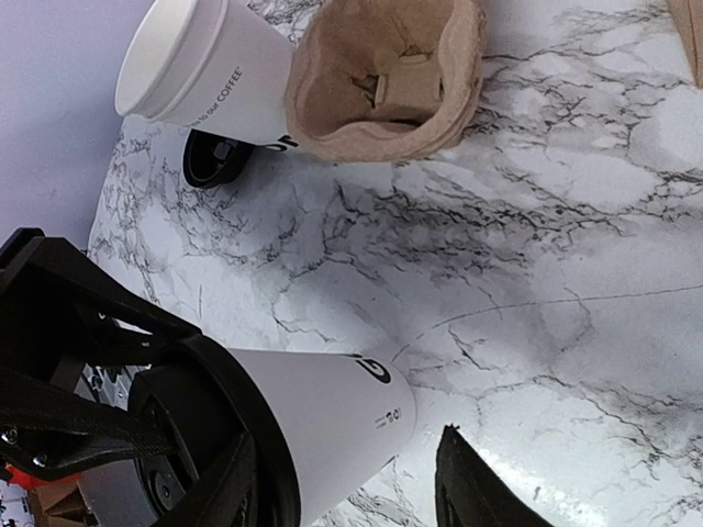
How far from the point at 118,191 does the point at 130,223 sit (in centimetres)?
9.5

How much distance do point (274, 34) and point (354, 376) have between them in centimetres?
18.3

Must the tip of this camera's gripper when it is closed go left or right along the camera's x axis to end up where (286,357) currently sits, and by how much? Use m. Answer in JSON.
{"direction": "left", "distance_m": 0.023}

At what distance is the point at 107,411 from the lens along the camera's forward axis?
96mm

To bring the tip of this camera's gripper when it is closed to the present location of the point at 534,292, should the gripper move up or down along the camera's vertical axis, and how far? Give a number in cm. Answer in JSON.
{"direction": "up", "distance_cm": 3.7}

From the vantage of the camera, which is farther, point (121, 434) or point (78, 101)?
point (78, 101)

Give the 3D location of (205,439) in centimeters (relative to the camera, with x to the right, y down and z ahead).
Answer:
(-3.8, 5.0, 9.3)

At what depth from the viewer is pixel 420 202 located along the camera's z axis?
0.199m

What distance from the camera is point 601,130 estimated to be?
0.467 ft

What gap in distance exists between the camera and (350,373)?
15.5 centimetres

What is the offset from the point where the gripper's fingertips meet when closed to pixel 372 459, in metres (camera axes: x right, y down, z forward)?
(0.011, 0.030, 0.047)

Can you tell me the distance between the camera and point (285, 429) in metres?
0.104

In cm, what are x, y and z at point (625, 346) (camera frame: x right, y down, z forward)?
(12.2, 3.7, 12.9)

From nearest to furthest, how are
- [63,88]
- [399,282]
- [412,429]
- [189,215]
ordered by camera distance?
[412,429], [399,282], [189,215], [63,88]

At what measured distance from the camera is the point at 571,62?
151 mm

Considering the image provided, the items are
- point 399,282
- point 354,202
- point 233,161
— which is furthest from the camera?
point 233,161

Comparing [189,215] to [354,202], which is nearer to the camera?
[354,202]

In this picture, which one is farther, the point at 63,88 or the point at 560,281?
the point at 63,88

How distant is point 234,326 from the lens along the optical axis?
0.282m

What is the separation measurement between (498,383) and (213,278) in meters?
0.236

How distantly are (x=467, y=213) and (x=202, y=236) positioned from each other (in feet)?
0.771

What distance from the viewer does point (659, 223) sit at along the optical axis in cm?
12.4

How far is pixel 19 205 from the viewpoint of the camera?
50.0 cm

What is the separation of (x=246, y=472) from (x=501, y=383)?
4.99 inches

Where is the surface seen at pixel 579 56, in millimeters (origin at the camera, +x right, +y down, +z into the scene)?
(121, -104, 148)

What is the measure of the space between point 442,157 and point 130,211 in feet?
1.404

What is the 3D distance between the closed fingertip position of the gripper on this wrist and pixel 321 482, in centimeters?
2.8
